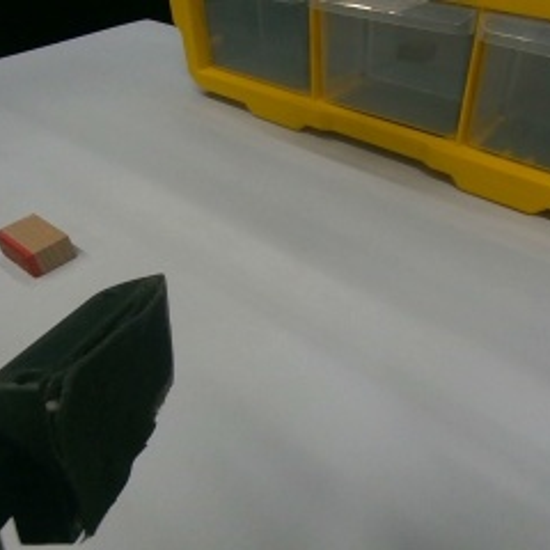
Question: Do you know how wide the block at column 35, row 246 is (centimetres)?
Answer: 3.0 centimetres

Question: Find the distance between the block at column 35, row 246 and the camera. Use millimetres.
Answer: 261 millimetres

